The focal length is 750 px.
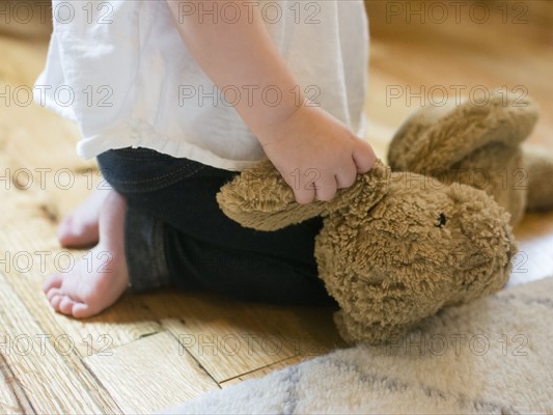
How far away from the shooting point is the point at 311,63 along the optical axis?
2.41ft

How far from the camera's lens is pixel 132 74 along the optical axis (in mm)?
675

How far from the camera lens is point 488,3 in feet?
6.10

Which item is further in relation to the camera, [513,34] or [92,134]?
[513,34]

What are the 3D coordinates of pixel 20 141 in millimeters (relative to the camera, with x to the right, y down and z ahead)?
(-377, -97, 1106)

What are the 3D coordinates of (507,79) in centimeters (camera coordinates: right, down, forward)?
(45, -25, 144)

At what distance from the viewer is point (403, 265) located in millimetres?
658

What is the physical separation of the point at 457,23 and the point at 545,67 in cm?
34

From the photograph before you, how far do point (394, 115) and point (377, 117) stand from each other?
4 centimetres

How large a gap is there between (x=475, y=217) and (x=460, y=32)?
1152mm

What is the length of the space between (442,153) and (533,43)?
99 cm

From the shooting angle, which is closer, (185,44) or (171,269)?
(185,44)

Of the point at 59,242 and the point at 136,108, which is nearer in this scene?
the point at 136,108

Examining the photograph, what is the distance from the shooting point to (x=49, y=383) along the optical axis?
0.66m

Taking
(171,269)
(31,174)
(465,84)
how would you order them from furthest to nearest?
(465,84), (31,174), (171,269)

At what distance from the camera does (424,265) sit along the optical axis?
25.9 inches

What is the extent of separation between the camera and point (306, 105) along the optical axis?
25.5 inches

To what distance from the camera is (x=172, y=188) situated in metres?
0.76

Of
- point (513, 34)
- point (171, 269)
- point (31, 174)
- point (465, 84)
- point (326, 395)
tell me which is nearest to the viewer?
point (326, 395)

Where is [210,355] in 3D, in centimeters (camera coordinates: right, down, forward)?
(-6, 14, 71)

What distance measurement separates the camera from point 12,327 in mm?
731

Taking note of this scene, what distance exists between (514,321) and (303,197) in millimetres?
266

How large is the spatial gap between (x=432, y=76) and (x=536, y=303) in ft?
2.51
